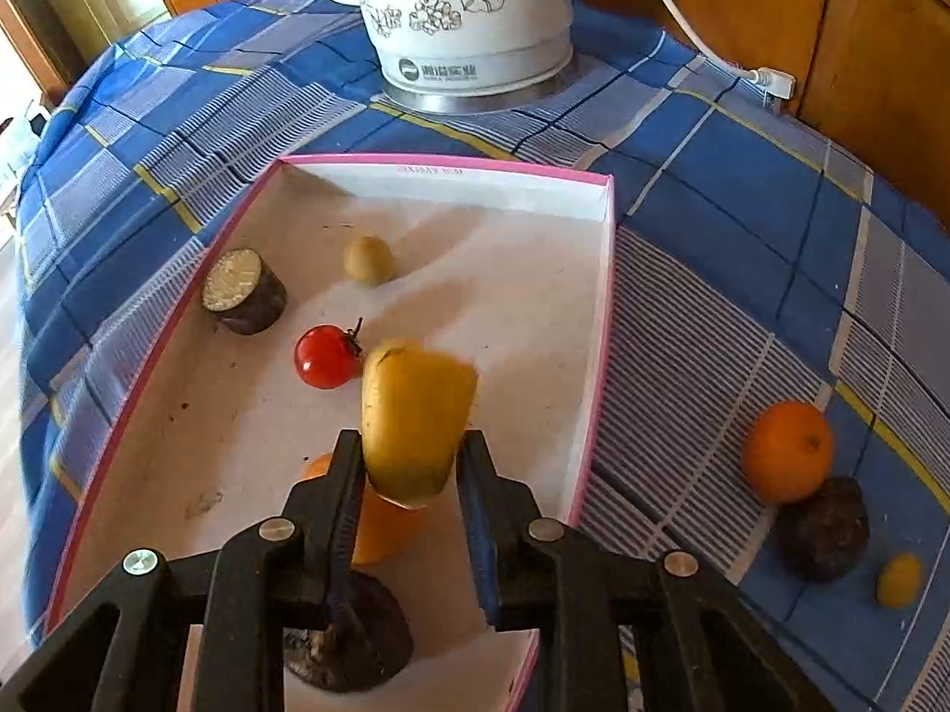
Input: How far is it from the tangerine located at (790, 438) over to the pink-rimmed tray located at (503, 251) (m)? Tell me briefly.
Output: Around 0.152 m, point to point.
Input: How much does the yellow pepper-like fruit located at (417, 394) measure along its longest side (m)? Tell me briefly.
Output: About 0.038 m, I think.
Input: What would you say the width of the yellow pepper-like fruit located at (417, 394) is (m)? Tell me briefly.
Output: Approximately 0.024 m.
